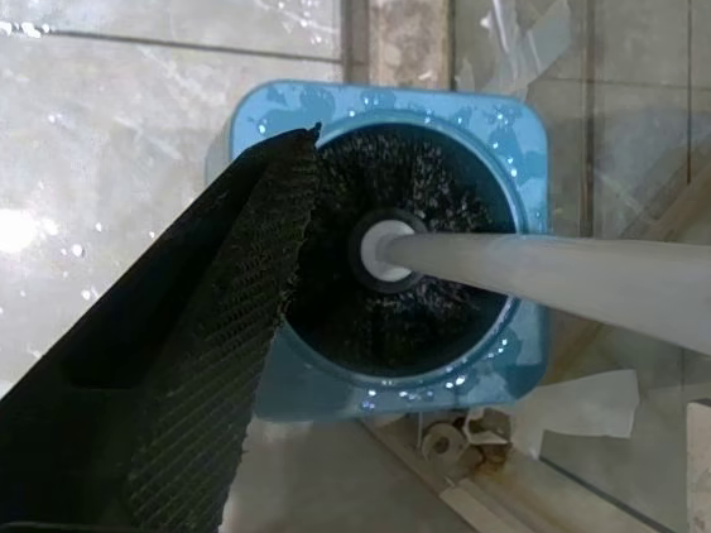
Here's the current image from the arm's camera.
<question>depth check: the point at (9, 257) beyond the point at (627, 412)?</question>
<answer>yep</answer>
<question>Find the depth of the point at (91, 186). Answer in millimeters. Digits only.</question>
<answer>399</answer>
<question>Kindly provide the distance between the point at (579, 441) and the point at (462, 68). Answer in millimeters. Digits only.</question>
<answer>187</answer>
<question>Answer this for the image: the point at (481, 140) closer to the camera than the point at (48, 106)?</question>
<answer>yep</answer>
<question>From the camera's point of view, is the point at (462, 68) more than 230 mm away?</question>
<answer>yep</answer>
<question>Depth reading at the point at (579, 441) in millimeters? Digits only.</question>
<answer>267</answer>
